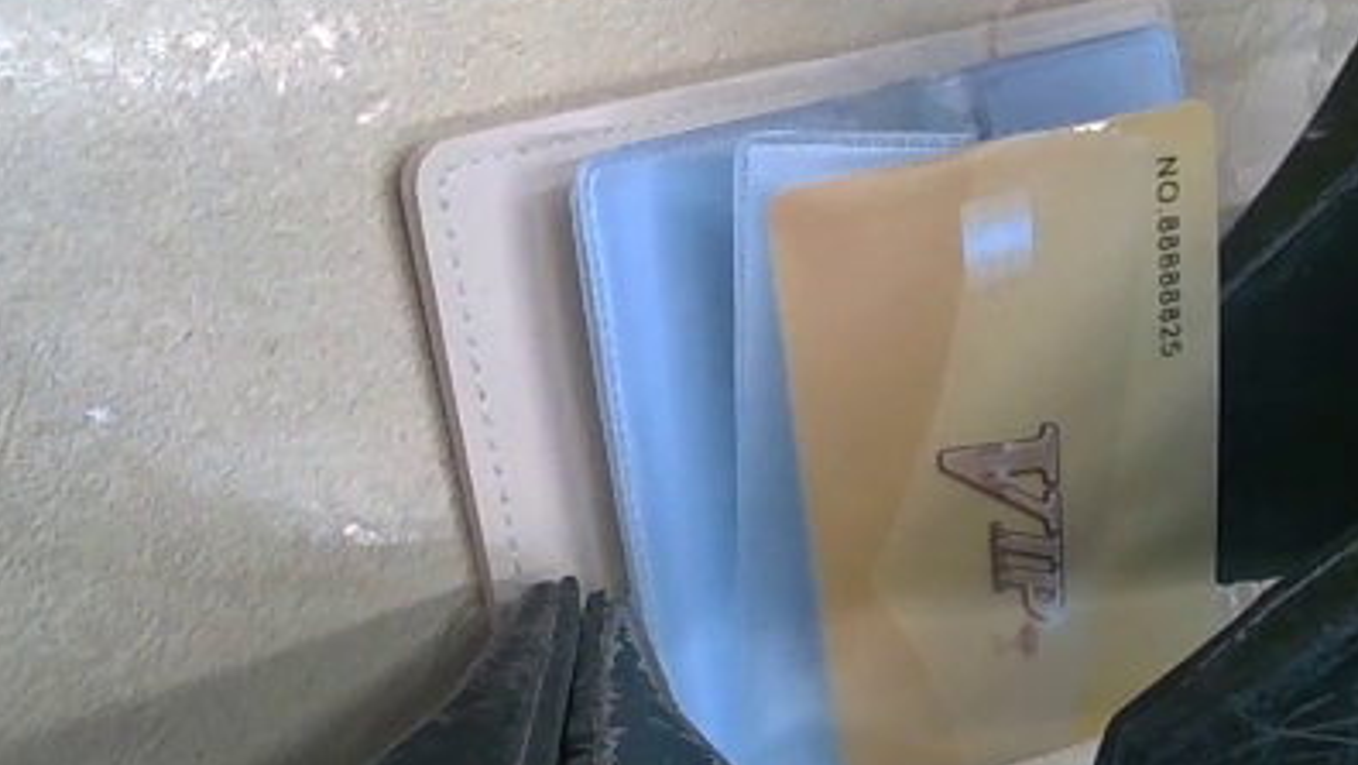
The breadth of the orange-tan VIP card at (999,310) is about 5.1 centimetres.
